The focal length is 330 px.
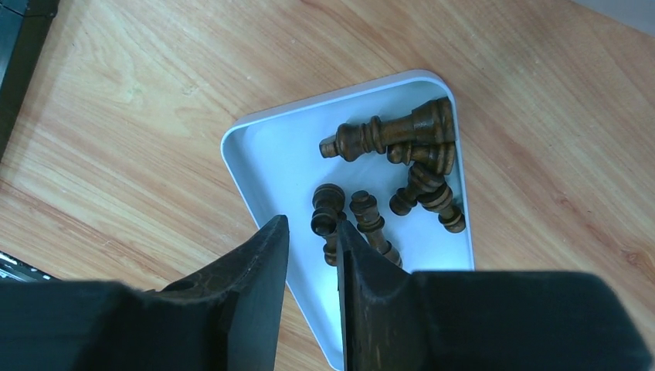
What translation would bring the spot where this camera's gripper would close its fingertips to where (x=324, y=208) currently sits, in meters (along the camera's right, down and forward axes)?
(0.006, -0.006, 0.008)

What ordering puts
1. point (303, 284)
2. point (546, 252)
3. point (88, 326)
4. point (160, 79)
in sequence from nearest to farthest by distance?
point (88, 326) → point (160, 79) → point (546, 252) → point (303, 284)

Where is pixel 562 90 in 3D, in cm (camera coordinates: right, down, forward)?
(9.4, -3.6, 12.9)

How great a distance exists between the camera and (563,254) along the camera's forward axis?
0.561 ft

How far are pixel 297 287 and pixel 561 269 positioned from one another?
5.77 inches

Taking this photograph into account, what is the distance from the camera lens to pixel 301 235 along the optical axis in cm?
18.3

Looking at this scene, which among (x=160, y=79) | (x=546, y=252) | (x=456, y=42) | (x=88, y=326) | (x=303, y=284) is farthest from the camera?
(x=303, y=284)

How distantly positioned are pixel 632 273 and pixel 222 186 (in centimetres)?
21.9

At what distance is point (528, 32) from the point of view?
0.12 metres

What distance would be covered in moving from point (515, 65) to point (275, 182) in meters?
0.11

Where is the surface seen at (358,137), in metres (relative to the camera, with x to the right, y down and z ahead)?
(0.014, -0.018, 0.134)

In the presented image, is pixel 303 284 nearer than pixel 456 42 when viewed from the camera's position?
No

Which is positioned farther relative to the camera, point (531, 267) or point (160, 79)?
point (531, 267)

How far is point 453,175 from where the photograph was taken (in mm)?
152

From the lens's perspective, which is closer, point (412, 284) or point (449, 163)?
point (412, 284)

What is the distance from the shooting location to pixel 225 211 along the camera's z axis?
0.18 metres

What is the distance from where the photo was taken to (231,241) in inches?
7.60

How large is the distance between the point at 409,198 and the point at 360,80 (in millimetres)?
57

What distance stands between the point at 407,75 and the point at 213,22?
0.08 m

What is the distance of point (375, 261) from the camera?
0.09 metres

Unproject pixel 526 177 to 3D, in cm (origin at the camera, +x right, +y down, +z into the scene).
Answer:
(9.2, -0.3, 15.0)

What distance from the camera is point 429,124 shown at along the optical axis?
128 mm

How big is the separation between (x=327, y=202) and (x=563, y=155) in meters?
0.11

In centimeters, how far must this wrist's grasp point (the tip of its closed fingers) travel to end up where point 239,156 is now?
4.7

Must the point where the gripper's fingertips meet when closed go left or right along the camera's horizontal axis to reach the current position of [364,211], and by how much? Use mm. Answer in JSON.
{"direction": "right", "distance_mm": 25}

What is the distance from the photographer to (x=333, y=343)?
0.764 feet

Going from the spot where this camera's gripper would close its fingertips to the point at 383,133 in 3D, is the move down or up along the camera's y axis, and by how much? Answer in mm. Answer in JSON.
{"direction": "up", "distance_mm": 38}
